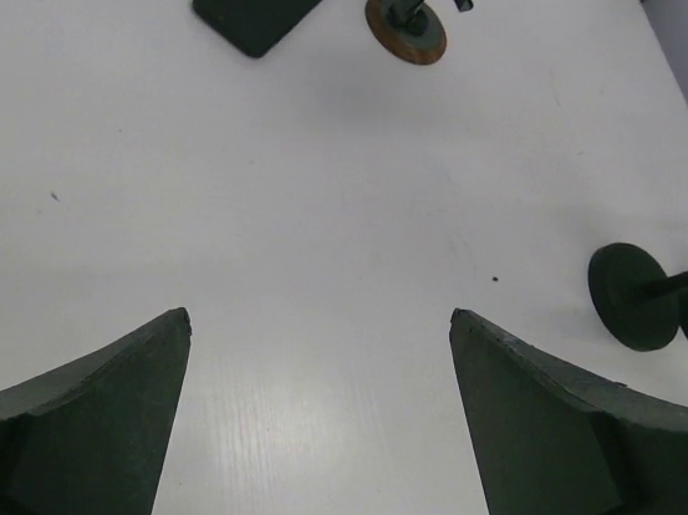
(1) In a straight line, how far is the phone from the fingertips?
a. 20.2 centimeters b. 11.2 centimeters c. 6.2 centimeters d. 36.4 centimeters
Solution: d
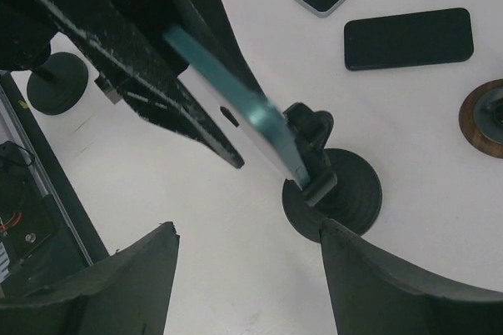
(2) In a straight line, how far is the black phone located at 436,37 from the fingertips?
a. 94.2 centimeters b. 38.9 centimeters c. 60.5 centimeters d. 25.0 centimeters
Solution: b
